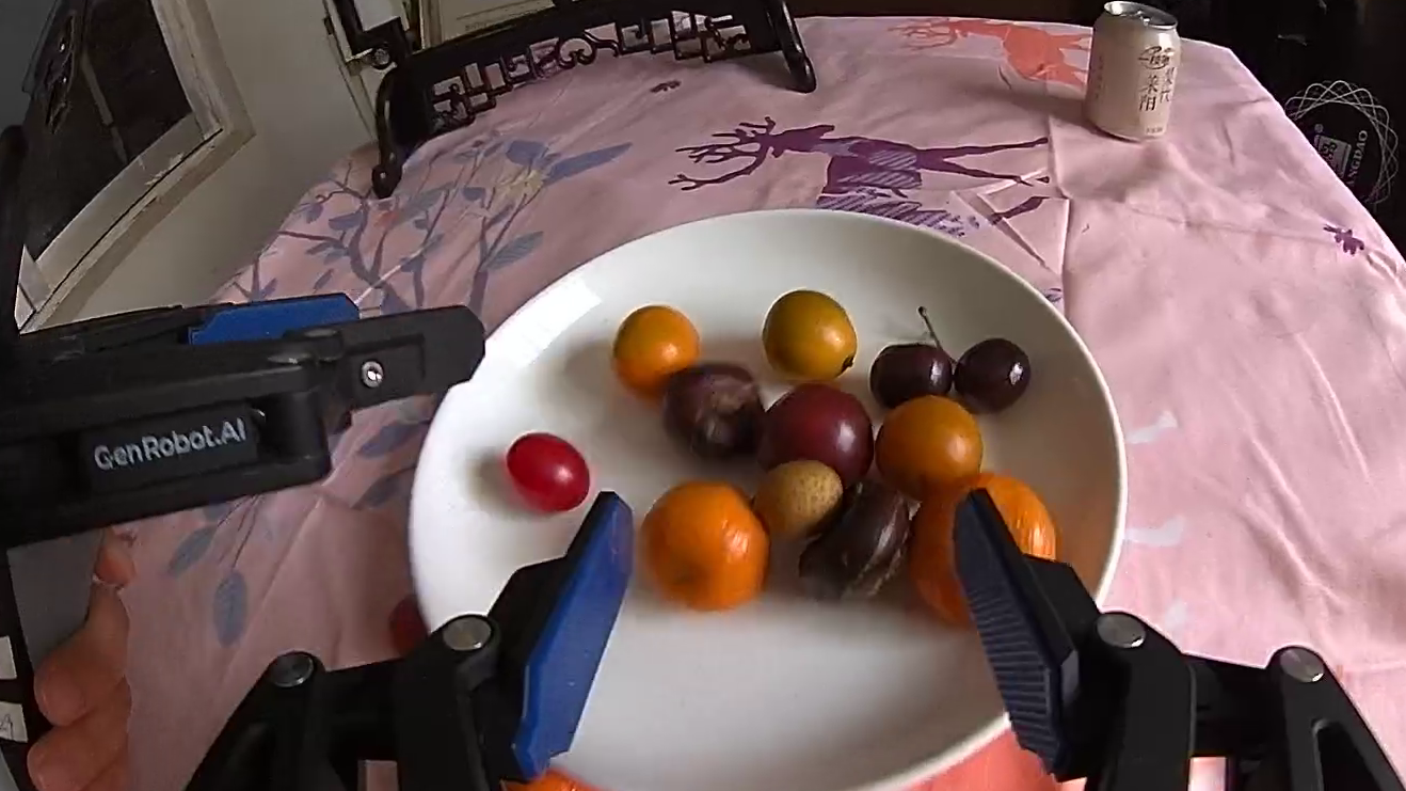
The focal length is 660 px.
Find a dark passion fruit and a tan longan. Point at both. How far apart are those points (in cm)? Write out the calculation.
Dark passion fruit: at (713, 410), depth ≈ 23.8 cm
Tan longan: at (798, 495), depth ≈ 18.9 cm
Offset in the image plane ≈ 3.7 cm
Depth offset = 23.8 − 18.9 = 4.9 cm
Total distance = √(offset in the image plane² + depth offset²) = √(3.7² + 4.9²) = 6.1 cm
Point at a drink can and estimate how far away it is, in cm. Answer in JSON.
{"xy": [1135, 72], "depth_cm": 37.1}
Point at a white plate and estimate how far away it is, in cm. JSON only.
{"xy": [763, 753], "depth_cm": 16.1}
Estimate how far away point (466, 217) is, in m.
0.42
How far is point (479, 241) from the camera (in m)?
0.39
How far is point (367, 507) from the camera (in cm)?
24.5
